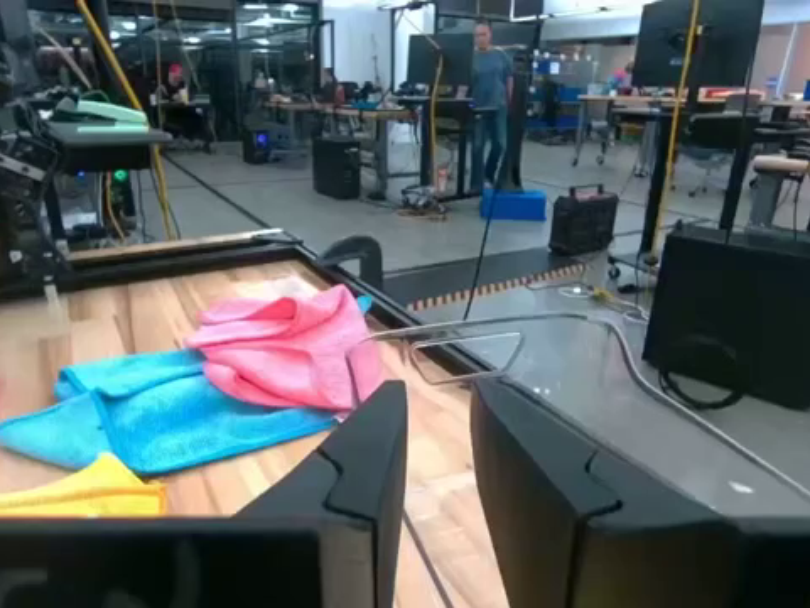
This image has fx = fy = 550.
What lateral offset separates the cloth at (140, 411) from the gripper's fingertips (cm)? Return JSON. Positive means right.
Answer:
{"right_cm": -19.5}
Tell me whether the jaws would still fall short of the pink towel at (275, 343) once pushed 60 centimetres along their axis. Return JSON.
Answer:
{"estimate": false}
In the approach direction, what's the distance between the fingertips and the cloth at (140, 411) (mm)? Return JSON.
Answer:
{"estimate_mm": 246}
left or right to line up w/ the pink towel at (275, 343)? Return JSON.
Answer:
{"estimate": "left"}
